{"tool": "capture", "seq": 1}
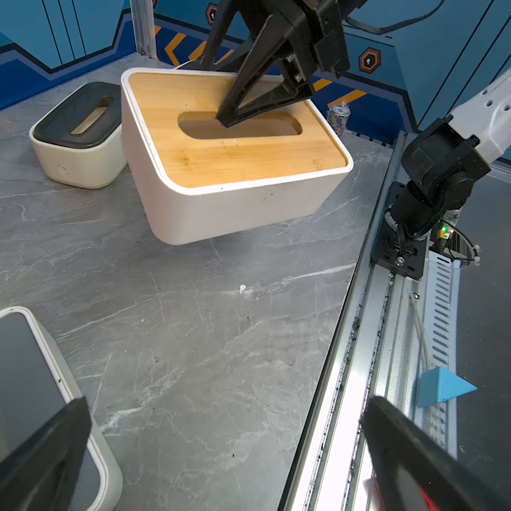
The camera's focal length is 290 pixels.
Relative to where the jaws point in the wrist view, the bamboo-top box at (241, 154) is 53 mm up.
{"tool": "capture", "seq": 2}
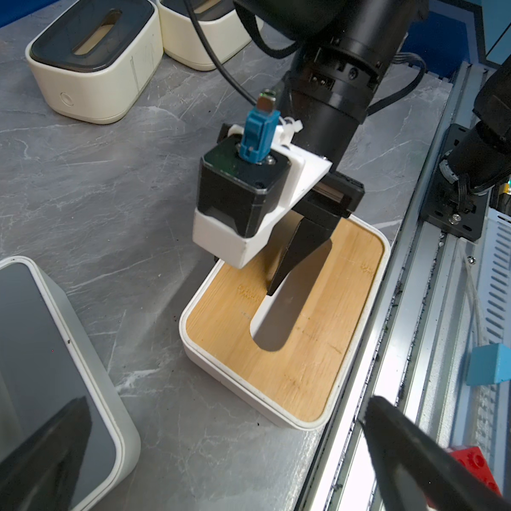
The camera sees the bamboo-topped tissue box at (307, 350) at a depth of 212 mm.
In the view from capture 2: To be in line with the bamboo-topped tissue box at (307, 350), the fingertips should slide 58 mm right.
